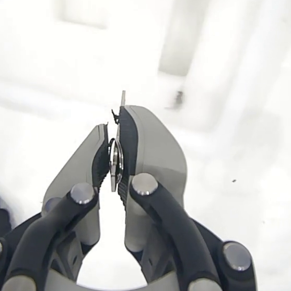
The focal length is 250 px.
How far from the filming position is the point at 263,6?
0.17 metres

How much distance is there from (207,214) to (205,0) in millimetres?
219

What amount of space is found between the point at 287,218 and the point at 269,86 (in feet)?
0.48

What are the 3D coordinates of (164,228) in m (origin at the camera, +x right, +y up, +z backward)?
(0.005, -0.025, -0.078)

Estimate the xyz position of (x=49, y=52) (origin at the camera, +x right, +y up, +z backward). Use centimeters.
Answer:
(-8.3, 8.0, -20.3)

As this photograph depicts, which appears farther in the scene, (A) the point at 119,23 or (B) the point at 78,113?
(B) the point at 78,113

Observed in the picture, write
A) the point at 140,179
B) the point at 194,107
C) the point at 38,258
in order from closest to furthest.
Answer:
the point at 38,258, the point at 140,179, the point at 194,107

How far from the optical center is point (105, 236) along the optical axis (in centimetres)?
33.8

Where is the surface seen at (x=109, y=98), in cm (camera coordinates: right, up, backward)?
(-3.2, 4.2, -21.2)

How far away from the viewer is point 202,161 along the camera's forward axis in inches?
10.39

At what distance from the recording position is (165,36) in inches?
7.36

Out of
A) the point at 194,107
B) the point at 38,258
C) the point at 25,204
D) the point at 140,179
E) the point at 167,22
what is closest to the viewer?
the point at 38,258

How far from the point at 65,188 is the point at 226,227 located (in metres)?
0.25

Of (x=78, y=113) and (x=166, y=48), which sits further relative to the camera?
(x=78, y=113)

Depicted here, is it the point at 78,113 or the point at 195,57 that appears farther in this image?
the point at 78,113

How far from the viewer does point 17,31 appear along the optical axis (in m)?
0.20

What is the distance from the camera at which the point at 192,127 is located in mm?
209

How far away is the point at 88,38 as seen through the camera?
0.20m

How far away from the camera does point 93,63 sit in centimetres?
20.3

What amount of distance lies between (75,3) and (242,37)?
0.13 m

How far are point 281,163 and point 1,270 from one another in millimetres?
251

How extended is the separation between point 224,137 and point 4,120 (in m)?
0.24

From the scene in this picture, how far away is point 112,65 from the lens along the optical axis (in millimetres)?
201
